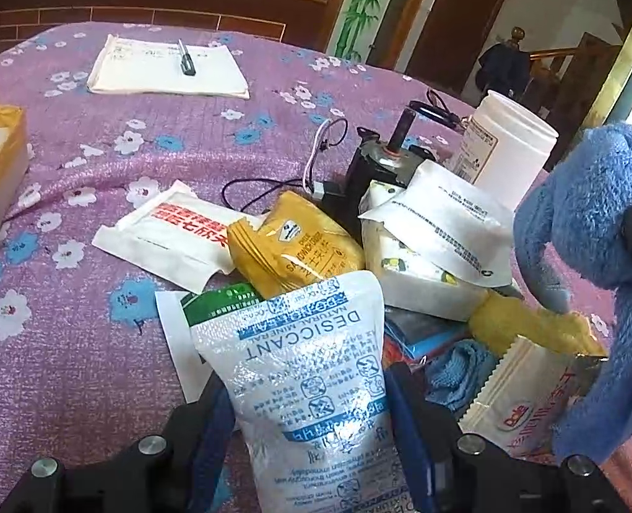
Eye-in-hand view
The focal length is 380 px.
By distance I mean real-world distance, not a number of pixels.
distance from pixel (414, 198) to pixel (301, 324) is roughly 3.8 in
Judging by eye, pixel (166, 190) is 8.7 in from the camera.
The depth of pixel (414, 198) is 6.8 in.
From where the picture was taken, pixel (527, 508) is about 2.4 in away.
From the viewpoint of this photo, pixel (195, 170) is 9.1 in away.
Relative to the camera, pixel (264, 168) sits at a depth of 10.0 in.
